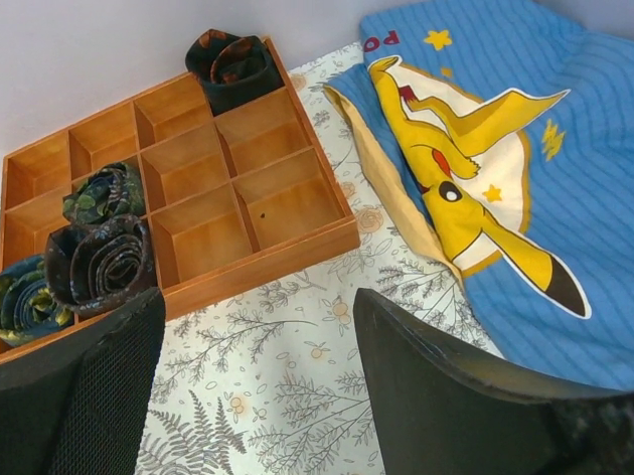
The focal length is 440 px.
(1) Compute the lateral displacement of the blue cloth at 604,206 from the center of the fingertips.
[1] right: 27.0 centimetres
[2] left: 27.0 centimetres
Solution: 1
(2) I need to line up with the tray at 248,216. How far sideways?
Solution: Left: 1.4 centimetres.
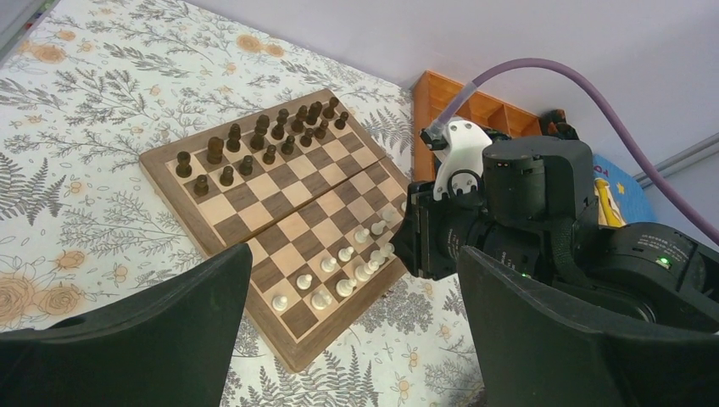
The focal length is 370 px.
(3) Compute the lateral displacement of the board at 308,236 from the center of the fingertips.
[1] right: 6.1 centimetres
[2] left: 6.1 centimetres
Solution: 2
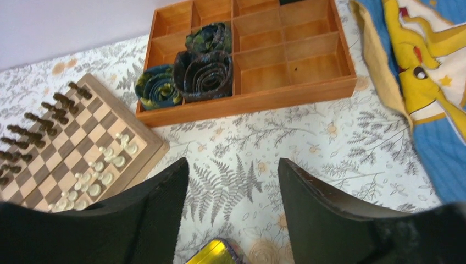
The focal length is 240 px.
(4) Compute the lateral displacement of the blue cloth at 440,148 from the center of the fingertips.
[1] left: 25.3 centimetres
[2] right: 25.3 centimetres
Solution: 2
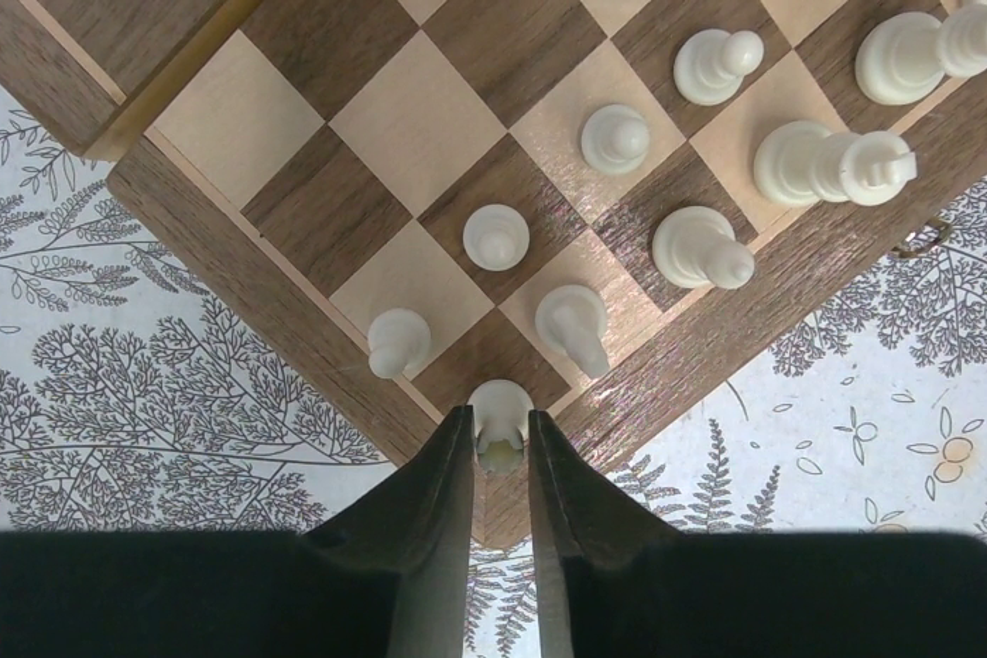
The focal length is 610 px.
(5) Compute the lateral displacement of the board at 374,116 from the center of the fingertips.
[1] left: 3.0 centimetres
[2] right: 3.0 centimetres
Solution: 1
